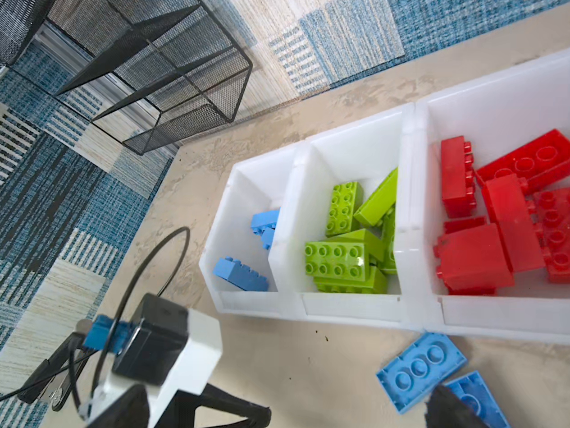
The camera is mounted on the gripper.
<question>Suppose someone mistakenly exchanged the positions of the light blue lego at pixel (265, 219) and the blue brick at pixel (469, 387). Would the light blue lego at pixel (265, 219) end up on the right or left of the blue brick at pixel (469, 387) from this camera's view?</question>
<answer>right</answer>
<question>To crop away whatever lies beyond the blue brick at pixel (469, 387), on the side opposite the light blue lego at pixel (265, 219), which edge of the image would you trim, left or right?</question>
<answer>right</answer>
